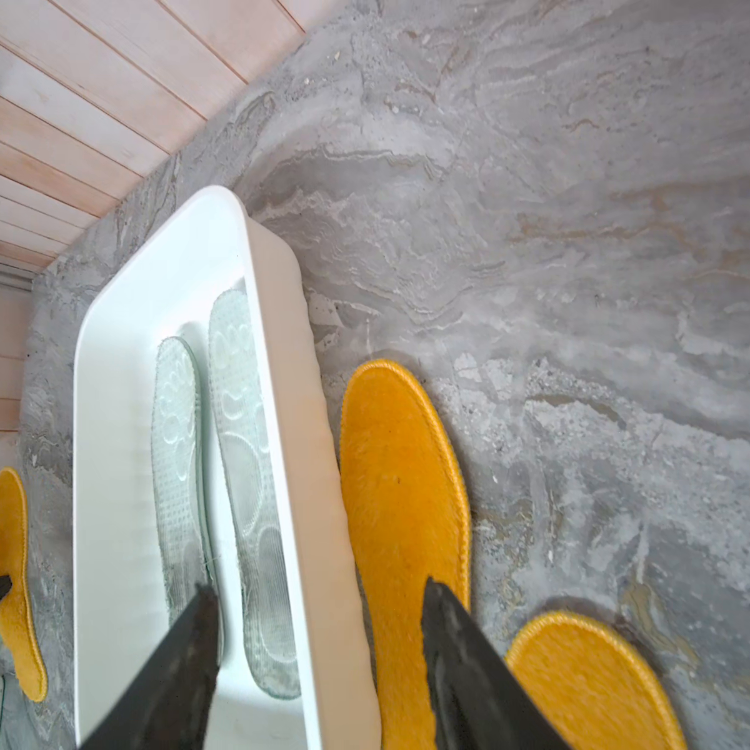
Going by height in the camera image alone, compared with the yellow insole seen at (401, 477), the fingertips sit lower.
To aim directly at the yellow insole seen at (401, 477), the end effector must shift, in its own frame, down.
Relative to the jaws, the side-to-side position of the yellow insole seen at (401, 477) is 41 mm to the right.
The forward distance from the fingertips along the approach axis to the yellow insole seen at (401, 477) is 120 mm.
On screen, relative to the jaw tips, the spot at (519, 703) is lower.
